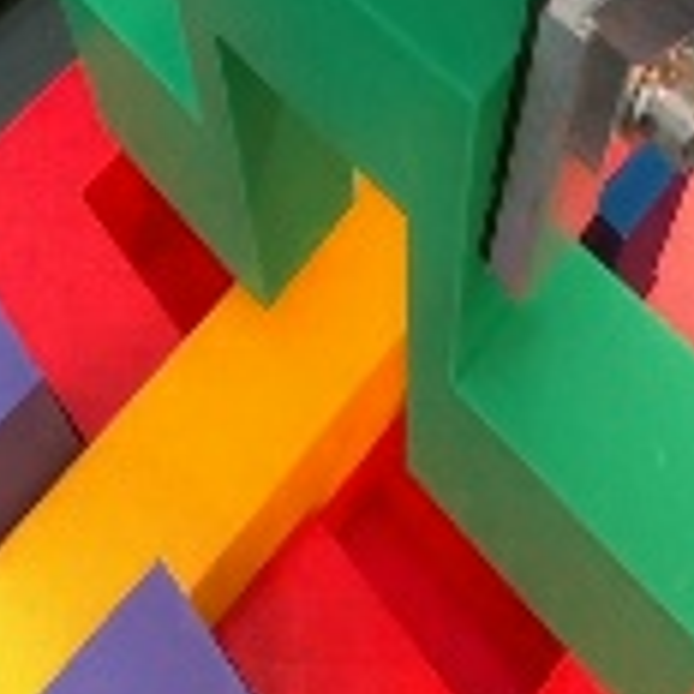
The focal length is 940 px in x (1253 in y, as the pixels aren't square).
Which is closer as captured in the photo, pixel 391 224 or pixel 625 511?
pixel 625 511

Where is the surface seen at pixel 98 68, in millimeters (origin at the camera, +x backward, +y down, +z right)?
(-218, -50, -59)

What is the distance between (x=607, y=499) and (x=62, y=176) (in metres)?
0.187

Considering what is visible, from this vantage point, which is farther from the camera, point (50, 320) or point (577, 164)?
point (50, 320)

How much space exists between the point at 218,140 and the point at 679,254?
0.142m

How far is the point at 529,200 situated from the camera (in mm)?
126

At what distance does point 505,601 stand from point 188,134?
0.138 metres

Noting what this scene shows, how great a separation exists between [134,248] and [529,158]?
216 mm

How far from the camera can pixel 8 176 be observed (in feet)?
0.919

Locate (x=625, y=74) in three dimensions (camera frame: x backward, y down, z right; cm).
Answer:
(-11.1, -2.4, 3.3)

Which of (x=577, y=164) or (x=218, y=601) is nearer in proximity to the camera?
(x=577, y=164)

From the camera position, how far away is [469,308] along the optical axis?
5.89 inches

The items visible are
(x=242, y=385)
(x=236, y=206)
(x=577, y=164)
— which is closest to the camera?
(x=577, y=164)

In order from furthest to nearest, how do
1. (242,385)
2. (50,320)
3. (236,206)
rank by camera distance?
(50,320) > (242,385) > (236,206)

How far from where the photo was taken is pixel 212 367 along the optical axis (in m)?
0.225

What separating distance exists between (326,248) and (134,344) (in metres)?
0.062

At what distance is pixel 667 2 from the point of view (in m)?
0.100

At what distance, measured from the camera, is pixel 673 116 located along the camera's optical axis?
0.106m

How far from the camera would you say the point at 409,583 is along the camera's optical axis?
27.9cm

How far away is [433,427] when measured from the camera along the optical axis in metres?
0.181

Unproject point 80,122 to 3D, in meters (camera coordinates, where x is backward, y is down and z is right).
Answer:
(-0.286, -0.053, -0.083)

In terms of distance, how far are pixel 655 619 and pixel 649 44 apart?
78 mm

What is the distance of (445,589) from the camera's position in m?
0.279
